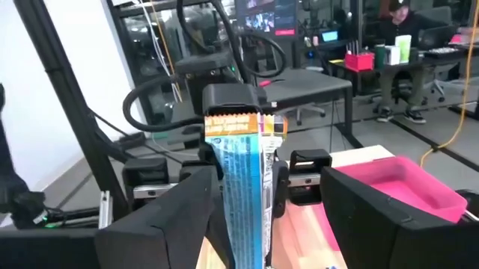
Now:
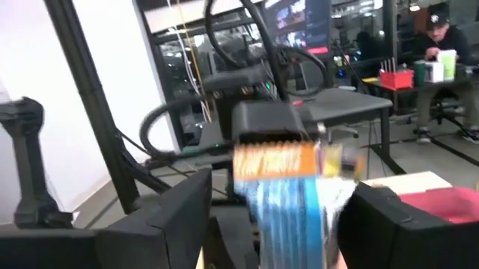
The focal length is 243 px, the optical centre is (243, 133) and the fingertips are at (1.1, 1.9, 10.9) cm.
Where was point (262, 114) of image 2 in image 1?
[226, 93]
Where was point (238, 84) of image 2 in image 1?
[207, 67]
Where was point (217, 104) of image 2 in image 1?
[189, 84]
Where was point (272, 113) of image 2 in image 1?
[235, 92]
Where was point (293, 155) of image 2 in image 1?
[244, 121]
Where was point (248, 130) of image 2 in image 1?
[215, 105]
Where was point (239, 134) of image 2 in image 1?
[208, 108]
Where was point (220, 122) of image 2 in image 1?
[192, 100]
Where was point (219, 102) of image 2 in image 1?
[191, 82]
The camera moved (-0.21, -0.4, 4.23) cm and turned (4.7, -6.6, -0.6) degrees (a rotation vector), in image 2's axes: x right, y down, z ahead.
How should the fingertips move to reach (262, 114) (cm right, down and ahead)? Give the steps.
In image 1: (226, 93)
Lens distortion: small
With the camera's turn undone = (226, 93) rotated by (-4.7, 6.6, 0.6) degrees = (254, 113)
Shift in x = 254 - 262 = -8 px, too small to triangulate
Depth by eye: about 17.2 cm
Right of the camera = (x - centre x) * depth / focal length = (262 - 243) * 17.2 / 243 = 1.3 cm
Down from the camera = (y - centre y) * depth / focal length = (114 - 133) * 17.2 / 243 = -1.3 cm
From the fingertips = (right, down, depth) - fingertips = (1.3, -1.3, 17.2) - (1.1, 1.9, 10.9) = (0.2, -3.2, 6.3) cm
Would closing now pinch that exact spot? no
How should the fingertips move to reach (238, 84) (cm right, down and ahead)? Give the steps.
In image 1: (207, 67)
Lens distortion: small
With the camera's turn undone = (207, 67) rotated by (-4.7, 6.6, 0.6) degrees = (236, 88)
Shift in y = 88 - 84 = 4 px, too small to triangulate
Depth by eye: about 21.8 cm
Right of the camera = (x - centre x) * depth / focal length = (238 - 243) * 21.8 / 243 = -0.4 cm
Down from the camera = (y - centre y) * depth / focal length = (84 - 133) * 21.8 / 243 = -4.4 cm
From the fingertips = (right, down, depth) - fingertips = (-0.4, -4.4, 21.8) - (1.1, 1.9, 10.9) = (-1.5, -6.3, 10.9) cm
Would closing now pinch that exact spot? no
